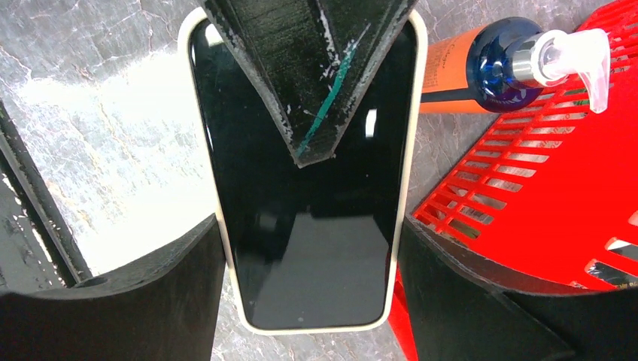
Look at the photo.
Where in the image do you see the blue bottle, and how far from the camera (in inches)? Don't guess: give 'null' if it isn't shown.
=> (481, 68), 7.5 in
The point at (384, 47) and the point at (498, 241): distance?
=> 7.5 in
Find a cream phone case. Give the pixel, then the depth in inches. Don't guess: give 'null' if it isn't shown.
=> (316, 328), 6.3 in
How far does the point at (352, 171) lie from the point of view of this shot?
=> 4.8 in
